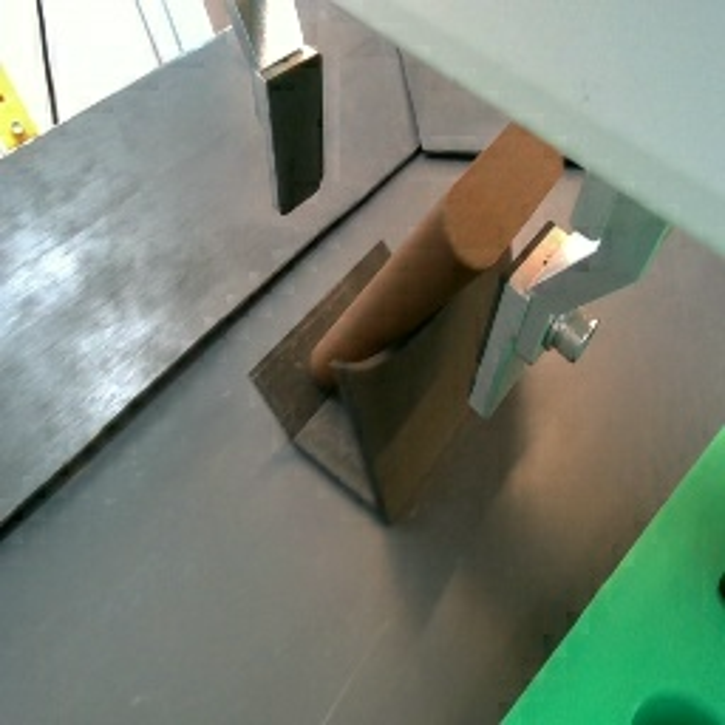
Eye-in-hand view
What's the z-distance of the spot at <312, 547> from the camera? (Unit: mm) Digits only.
219
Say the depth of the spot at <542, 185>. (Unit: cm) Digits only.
15.8
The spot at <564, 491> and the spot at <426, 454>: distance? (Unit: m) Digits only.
0.063
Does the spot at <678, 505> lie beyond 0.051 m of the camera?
yes
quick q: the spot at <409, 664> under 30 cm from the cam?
yes
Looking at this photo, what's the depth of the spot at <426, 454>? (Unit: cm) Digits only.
22.0
